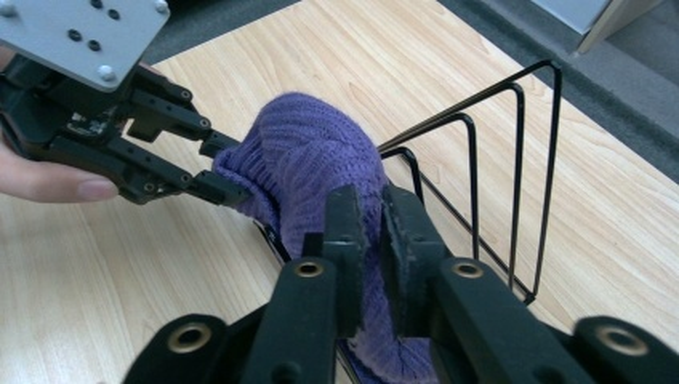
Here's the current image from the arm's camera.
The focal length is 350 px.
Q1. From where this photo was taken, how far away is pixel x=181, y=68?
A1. Pixel x=181, y=68 sits about 41 cm away.

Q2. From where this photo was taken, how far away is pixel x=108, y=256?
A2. Pixel x=108, y=256 sits about 31 cm away.

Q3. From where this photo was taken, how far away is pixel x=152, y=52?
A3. Pixel x=152, y=52 sits about 130 cm away.

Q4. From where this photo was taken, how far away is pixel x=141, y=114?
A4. Pixel x=141, y=114 sits about 22 cm away.

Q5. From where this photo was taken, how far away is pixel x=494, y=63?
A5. Pixel x=494, y=63 sits about 41 cm away.

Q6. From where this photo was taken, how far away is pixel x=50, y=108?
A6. Pixel x=50, y=108 sits about 17 cm away.

